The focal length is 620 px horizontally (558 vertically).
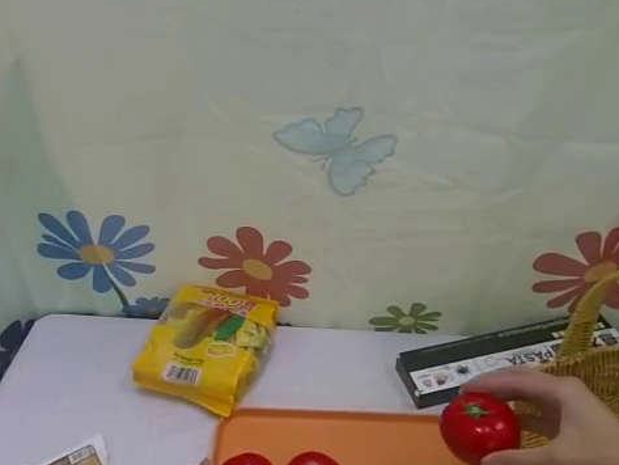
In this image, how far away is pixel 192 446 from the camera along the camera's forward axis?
71.2 cm

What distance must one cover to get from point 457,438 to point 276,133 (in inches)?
14.00

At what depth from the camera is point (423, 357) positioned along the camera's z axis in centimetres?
77.5

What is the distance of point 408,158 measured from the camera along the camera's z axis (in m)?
0.644

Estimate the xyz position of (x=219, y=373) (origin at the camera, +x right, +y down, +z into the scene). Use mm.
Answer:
(-105, 180, 735)

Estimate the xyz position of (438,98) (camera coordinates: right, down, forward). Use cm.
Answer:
(12.2, -14.2, 59.1)

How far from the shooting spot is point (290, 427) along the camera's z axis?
2.412ft

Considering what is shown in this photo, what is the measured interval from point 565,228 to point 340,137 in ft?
0.982

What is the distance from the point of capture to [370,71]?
0.569 meters

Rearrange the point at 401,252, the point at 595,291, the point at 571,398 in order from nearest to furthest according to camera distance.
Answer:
the point at 571,398 → the point at 595,291 → the point at 401,252

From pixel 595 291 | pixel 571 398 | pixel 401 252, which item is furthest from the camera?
pixel 401 252

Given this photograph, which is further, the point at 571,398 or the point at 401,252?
the point at 401,252

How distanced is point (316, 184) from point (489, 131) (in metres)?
0.190

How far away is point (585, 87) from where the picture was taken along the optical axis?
1.930 ft

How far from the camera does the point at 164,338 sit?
770mm

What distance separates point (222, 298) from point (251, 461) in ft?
0.794

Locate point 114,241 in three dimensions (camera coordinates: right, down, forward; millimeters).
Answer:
(-245, 11, 772)

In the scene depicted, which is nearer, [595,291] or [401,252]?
[595,291]

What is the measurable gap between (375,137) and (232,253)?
11.22 inches

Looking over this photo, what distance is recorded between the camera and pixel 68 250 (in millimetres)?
791

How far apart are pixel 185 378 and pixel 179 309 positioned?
0.372 feet

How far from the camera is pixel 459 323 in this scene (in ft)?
2.778
